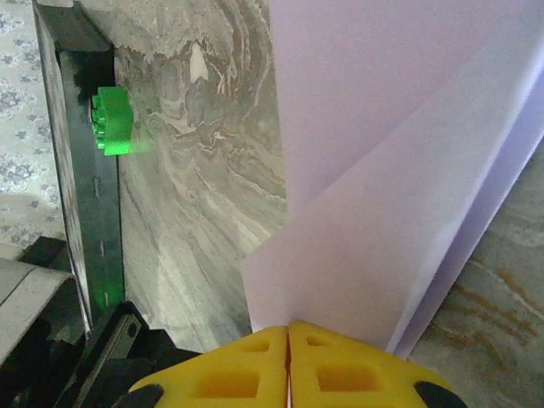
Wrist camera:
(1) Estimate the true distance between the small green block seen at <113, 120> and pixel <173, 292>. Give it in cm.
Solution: 14.0 centimeters
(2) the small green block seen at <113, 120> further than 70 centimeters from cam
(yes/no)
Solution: no
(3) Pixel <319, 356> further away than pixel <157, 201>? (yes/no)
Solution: no
